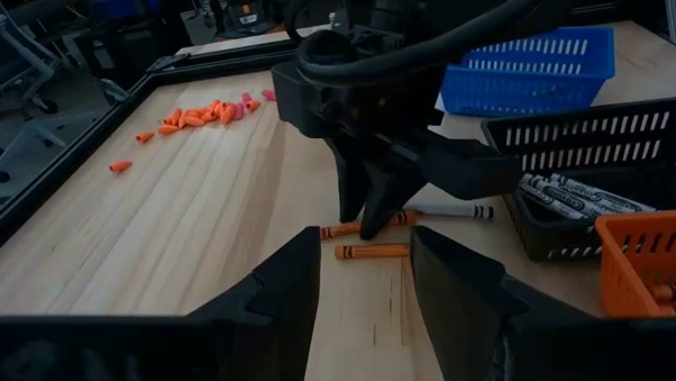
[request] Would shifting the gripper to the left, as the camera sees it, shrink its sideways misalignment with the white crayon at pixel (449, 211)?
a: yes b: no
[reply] b
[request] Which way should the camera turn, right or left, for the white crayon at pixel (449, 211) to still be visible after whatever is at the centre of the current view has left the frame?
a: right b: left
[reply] a
